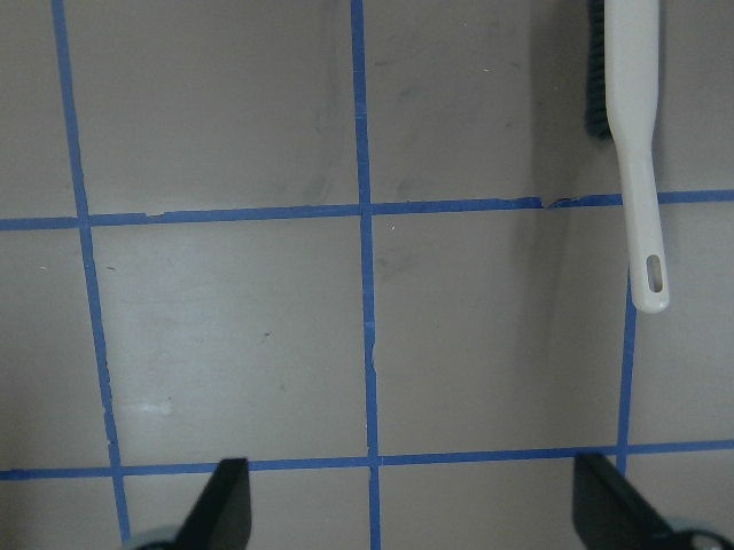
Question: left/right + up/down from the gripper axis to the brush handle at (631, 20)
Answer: 7.1 in to the right / 8.8 in up

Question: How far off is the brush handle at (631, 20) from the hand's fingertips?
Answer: 14.9 in

